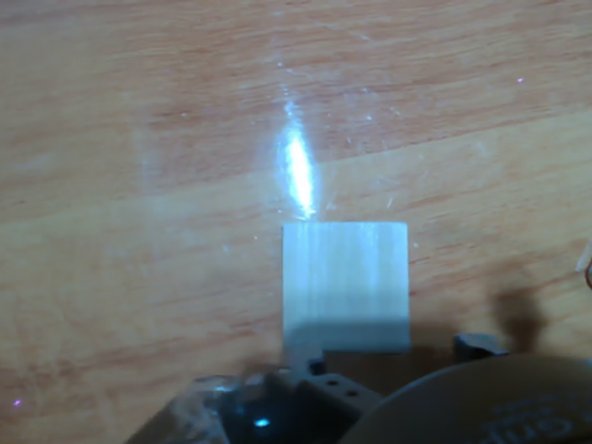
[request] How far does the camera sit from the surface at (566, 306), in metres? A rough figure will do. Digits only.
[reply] 0.31
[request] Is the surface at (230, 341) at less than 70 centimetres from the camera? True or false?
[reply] True.
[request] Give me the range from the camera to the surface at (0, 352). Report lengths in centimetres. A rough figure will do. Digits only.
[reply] 32
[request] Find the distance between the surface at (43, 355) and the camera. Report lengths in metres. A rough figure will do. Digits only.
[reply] 0.32
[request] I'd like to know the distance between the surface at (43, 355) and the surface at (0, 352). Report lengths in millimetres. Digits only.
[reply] 25
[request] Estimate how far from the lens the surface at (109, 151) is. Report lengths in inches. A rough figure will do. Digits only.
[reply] 13
